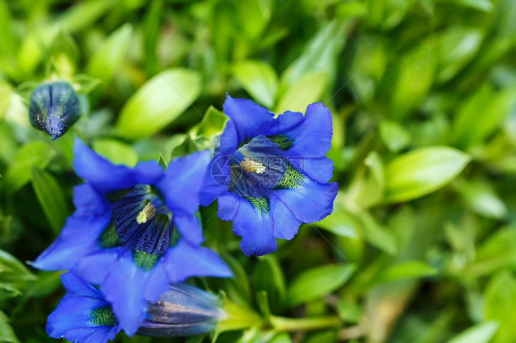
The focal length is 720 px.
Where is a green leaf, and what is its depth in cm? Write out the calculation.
Location: (422, 172)
Edges: (386, 187), (466, 154)
Size in the image = √((466 − 386)² + (187 − 154)²) = 87 px
Real size ≈ 2.8 cm
Distance from the camera = focal length × real size / size in the image = 720 × 2.8 / 87 = 23.2 cm
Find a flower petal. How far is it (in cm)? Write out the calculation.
Location: (111, 171)
Edges: (72, 163), (159, 179)
Size in the image = √((159 − 72)² + (179 − 163)²) = 88 px
Real size ≈ 1.9 cm
Distance from the camera = focal length × real size / size in the image = 720 × 1.9 / 88 = 15.5 cm
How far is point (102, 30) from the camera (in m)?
0.256
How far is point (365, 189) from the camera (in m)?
0.231
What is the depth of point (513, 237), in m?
0.246
